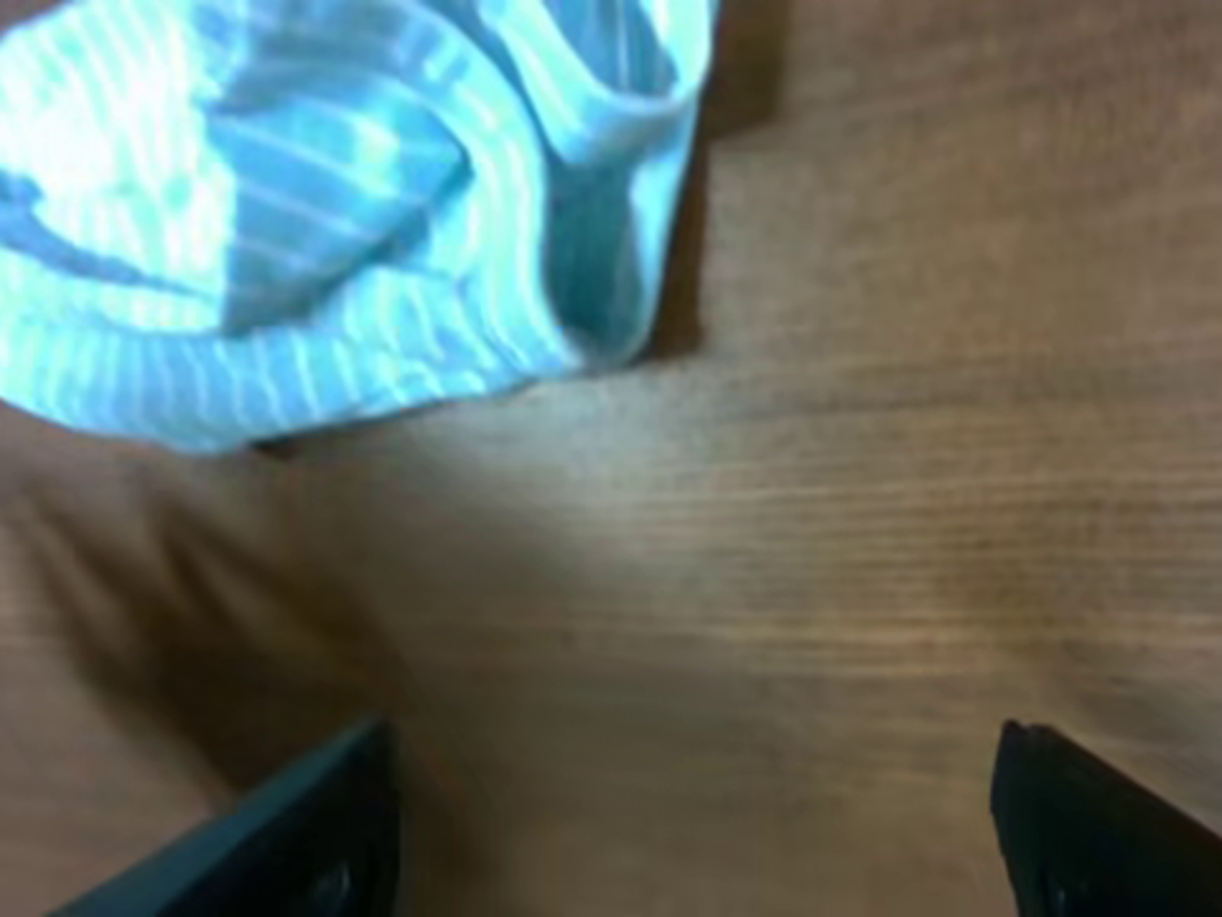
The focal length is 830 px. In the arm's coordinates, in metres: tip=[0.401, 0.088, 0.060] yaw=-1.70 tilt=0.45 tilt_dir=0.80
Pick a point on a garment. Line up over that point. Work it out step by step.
Garment: at (294, 215)
Where the gripper would land: (852, 581)
Offset right in the image ≈ -0.114 m
Offset up in the image ≈ 0.071 m
Image right, in the arm's axes = (cos(yaw), sin(yaw)) = (cos(-1.70), sin(-1.70)) = (-0.129, -0.992)
Image up, in the arm's axes = (-sin(yaw), cos(yaw)) = (0.992, -0.129)
Move = offset right × image right + offset up × image up = -0.114 × (-0.129, -0.992) + 0.071 × (0.992, -0.129) = (0.085, 0.104) m
New position = tip + move = (0.401, 0.088) + (0.085, 0.104) = (0.486, 0.192) m
Distance to move = √(0.085² + 0.104²) = 0.134 m
Lined up already (within 0.02 m)? 0.134 ≥ 0.02, so no
